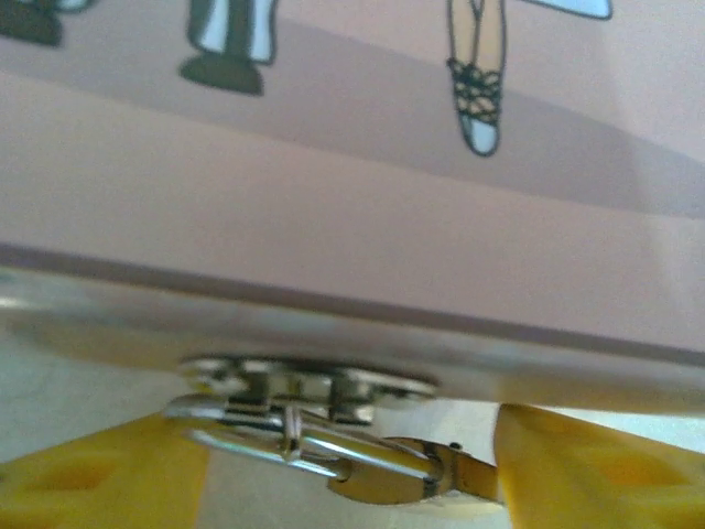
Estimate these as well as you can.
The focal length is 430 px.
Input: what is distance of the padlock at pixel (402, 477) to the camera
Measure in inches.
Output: The padlock at pixel (402, 477) sits about 3.3 inches away.
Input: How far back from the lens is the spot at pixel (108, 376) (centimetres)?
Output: The spot at pixel (108, 376) sits about 9.9 centimetres away.
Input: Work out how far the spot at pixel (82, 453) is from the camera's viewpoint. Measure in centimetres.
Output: I'd estimate 7.1 centimetres.
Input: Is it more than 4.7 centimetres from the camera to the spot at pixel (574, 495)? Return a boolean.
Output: True
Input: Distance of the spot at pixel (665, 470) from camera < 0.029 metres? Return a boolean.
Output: False
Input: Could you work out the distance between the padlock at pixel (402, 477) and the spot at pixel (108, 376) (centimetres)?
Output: 7.0 centimetres
